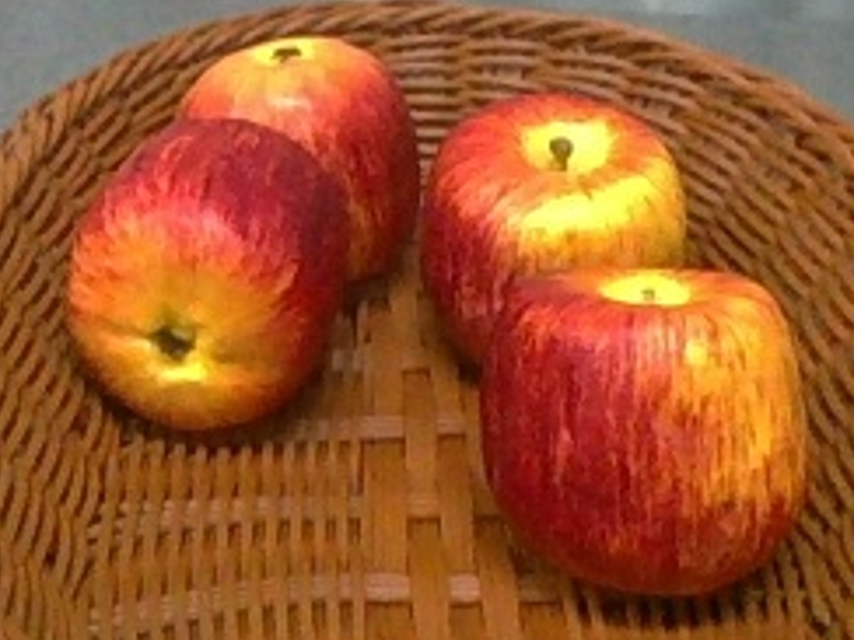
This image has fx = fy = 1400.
Measured from the camera, the apple at pixel (642, 386) is 26.3 centimeters away.
The estimated width of the apple at pixel (642, 386) is 6.3 centimeters.
